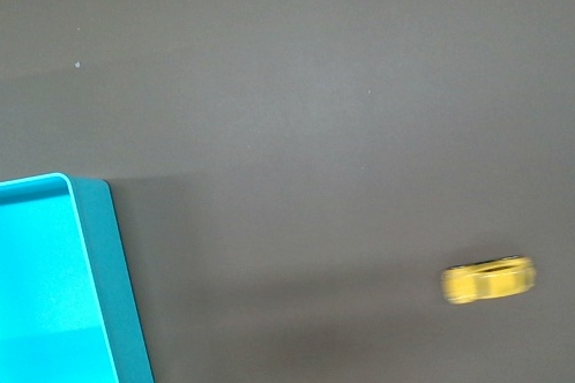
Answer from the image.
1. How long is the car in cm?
12.3 cm
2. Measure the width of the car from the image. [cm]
4.9 cm
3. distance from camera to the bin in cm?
55.4 cm
